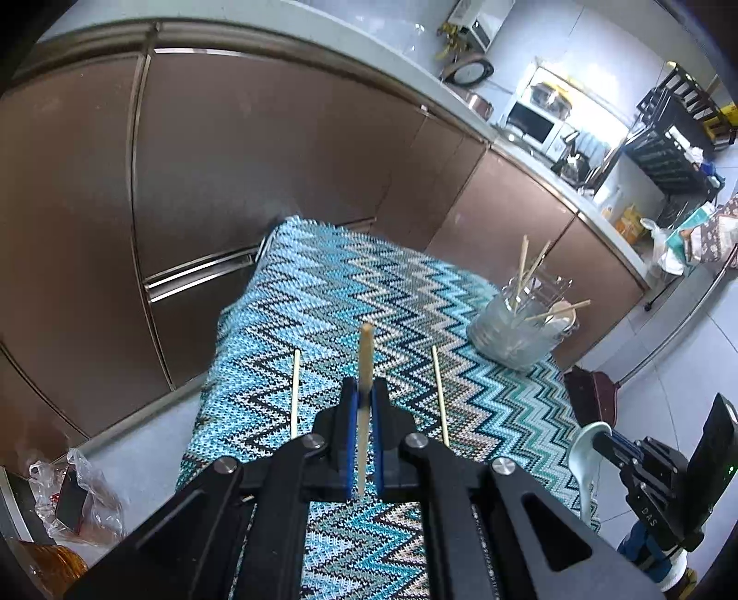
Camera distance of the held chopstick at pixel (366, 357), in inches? 4.8 in.
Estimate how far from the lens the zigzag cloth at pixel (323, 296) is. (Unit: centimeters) 37.6 cm.
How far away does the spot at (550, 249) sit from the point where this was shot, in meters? 0.948 m.
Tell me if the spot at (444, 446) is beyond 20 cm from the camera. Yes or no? No.
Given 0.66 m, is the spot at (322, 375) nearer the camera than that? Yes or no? Yes.
